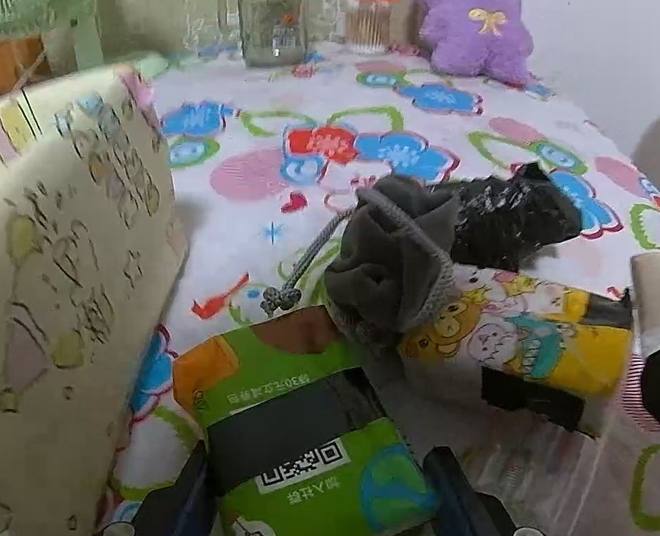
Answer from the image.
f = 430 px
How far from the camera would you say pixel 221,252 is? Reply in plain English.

The distance between the lens and pixel 221,252 is 8 inches.

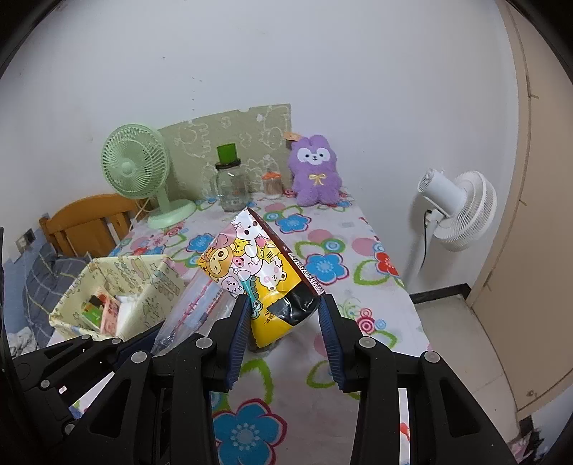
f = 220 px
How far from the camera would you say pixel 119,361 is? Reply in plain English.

The distance between the lens and pixel 119,361 is 4 inches.

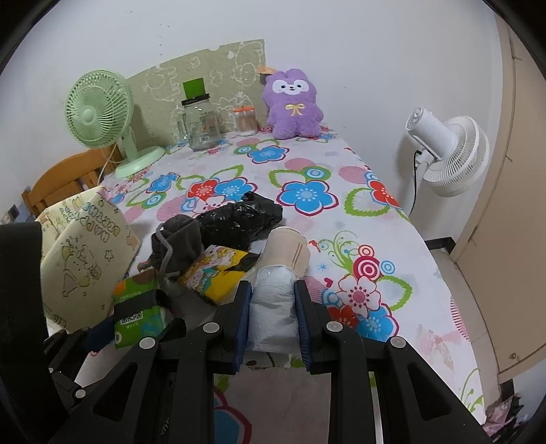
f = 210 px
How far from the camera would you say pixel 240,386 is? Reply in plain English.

The distance between the lens and pixel 240,386 is 5 inches.

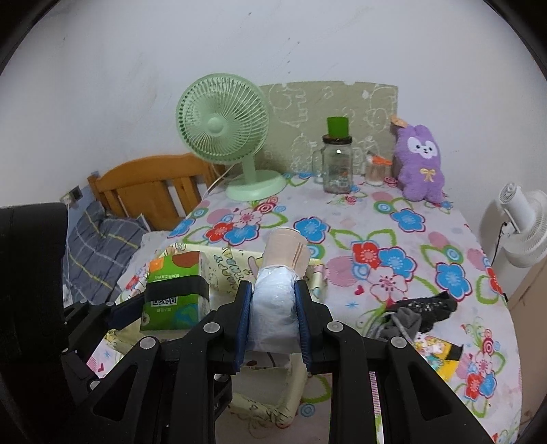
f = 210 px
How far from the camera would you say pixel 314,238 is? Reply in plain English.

The distance between the lens and pixel 314,238 is 15 inches.

